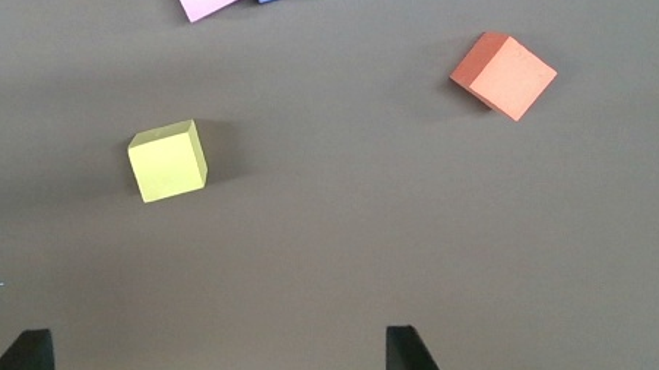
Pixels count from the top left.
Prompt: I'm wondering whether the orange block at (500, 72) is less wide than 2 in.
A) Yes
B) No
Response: B

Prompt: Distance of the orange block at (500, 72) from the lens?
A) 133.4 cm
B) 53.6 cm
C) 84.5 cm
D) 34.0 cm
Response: B

